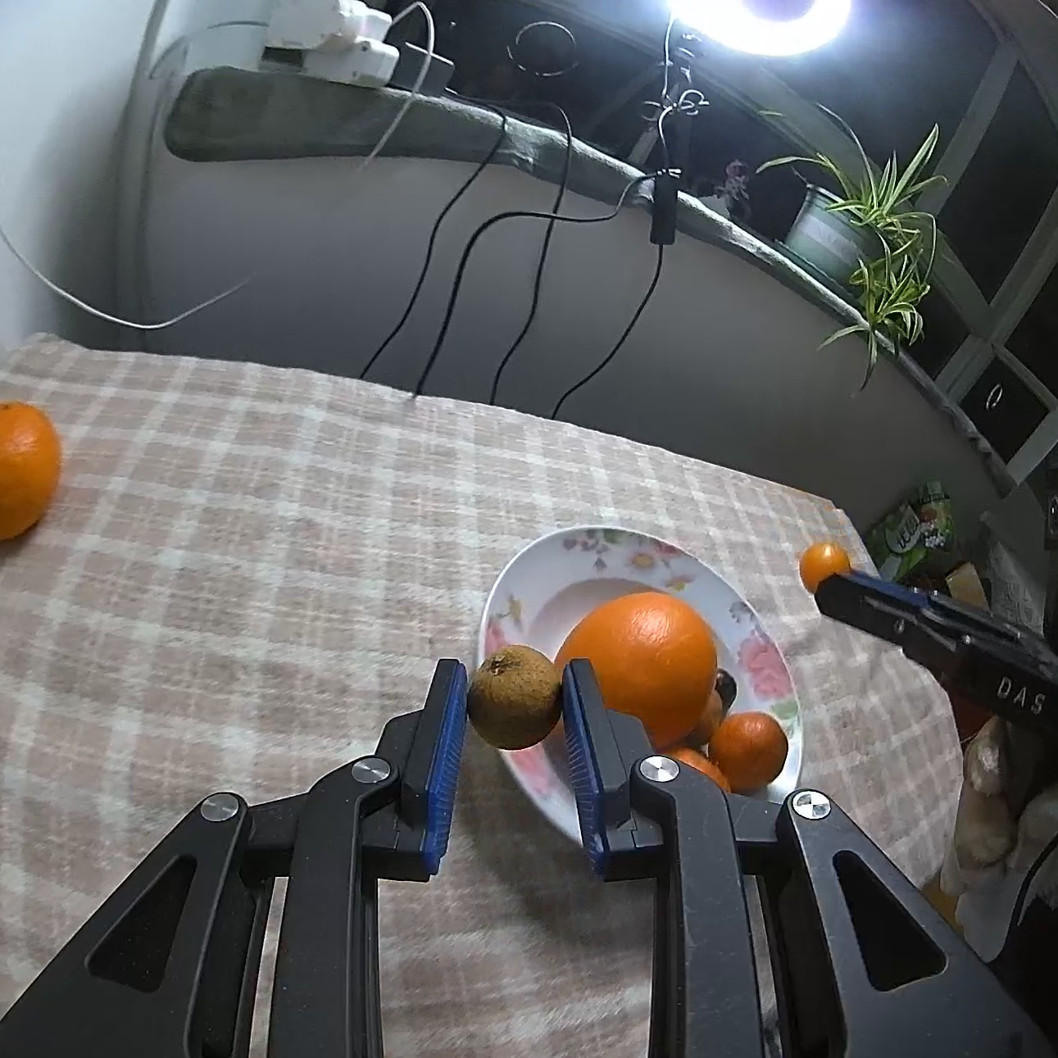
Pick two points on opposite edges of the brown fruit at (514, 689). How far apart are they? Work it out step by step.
Actual size: about 2.7 cm
Endpoints: (514, 645), (514, 750)
Apparent size = 750 - 645 = 105 px
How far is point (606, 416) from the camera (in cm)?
54.3
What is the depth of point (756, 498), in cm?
43.2
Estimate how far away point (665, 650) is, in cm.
17.7
